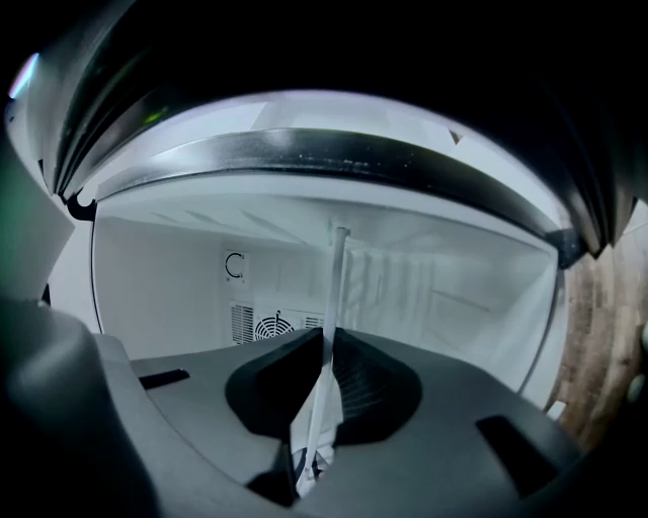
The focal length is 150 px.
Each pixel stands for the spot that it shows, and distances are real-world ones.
1. how far is it pixel (427, 312) to pixel (371, 344)
Somewhere around 18.2 cm.
2. Depth check: which is nearer the camera, pixel (270, 316) or pixel (371, 344)?
Pixel (371, 344).
3. Could you estimate how far pixel (433, 342) is from the camera?
It's roughly 17.4 cm from the lens.
4. How far back from the lens is pixel (406, 316)?
Estimated at 23.3 cm.
5. how far away is pixel (379, 266) from the camera in this shot
The depth is 23.8 cm.
6. How far back from the lens is pixel (207, 276)?
Close to 23.4 cm.
